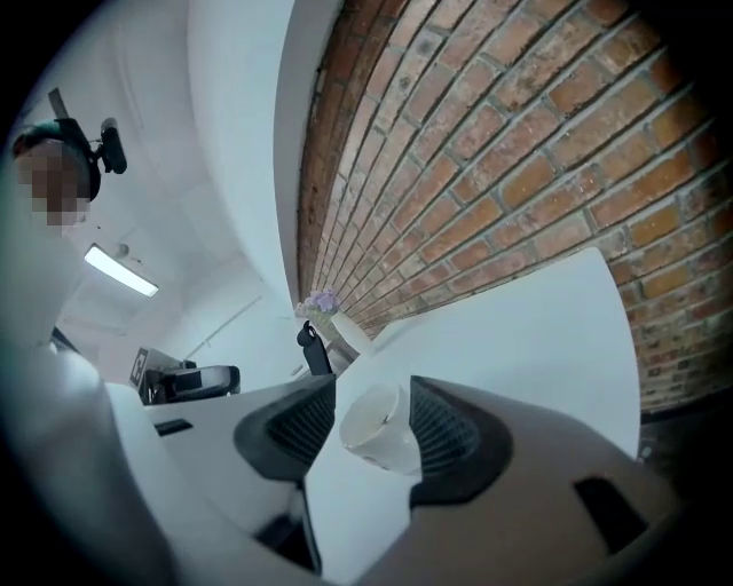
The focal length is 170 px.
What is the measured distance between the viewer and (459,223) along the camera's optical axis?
0.34 m

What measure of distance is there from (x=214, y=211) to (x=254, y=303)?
1.62 meters

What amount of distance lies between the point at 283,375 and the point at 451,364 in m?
2.97

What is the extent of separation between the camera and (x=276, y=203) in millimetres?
581

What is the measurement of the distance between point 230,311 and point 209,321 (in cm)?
43.4

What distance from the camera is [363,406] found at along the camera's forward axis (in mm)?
201

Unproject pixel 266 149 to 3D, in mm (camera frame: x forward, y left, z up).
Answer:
(393, 314, 439)

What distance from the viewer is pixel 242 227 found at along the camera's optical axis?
1426 millimetres

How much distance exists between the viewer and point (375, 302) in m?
0.84

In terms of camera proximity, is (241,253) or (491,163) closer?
(491,163)

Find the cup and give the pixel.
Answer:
(375,433)

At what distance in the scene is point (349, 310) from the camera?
1173 millimetres

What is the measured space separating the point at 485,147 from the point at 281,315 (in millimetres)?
3183

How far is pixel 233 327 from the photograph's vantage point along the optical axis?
2.45m

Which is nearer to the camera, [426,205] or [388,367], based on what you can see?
[426,205]

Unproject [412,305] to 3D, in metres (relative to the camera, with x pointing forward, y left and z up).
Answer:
(0.638, -0.167, -0.048)

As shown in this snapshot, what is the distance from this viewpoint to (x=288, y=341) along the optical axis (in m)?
2.71

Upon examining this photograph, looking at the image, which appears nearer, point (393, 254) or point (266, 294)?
point (393, 254)
